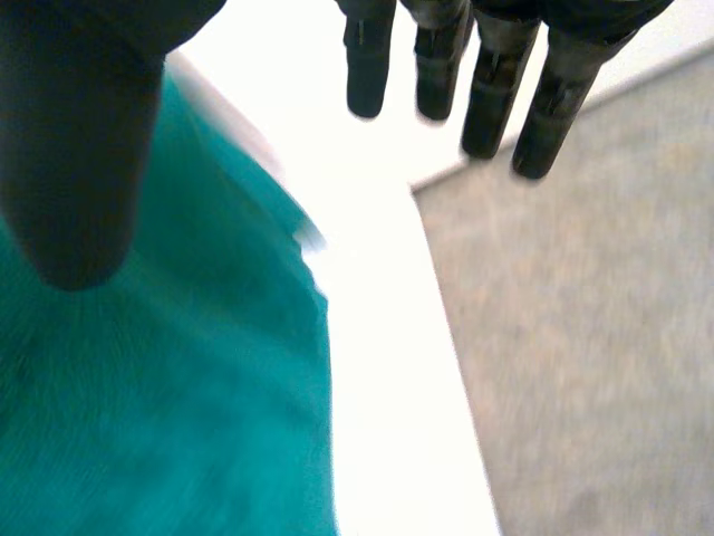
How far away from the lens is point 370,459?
1.111 ft

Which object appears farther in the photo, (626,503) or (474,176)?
(474,176)

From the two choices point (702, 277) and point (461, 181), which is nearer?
point (702, 277)

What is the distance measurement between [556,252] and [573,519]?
0.367 meters

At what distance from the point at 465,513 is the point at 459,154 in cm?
60.5

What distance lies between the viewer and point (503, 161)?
0.826 meters

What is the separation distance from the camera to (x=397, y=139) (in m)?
0.782

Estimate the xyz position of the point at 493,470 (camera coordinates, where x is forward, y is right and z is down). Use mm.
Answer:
(586, 189, 276)

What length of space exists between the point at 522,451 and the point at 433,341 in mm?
185

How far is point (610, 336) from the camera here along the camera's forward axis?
23.16 inches

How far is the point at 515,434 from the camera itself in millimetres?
593

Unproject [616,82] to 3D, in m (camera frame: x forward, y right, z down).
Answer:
(0.747, 0.452, -0.313)

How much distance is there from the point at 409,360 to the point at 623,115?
58.4 centimetres

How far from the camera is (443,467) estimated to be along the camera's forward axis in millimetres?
458

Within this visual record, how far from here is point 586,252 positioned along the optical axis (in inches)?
25.95

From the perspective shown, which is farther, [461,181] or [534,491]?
[461,181]

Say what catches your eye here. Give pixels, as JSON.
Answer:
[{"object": "towel", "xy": [169, 414]}]

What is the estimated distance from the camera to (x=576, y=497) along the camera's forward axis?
52.5 cm
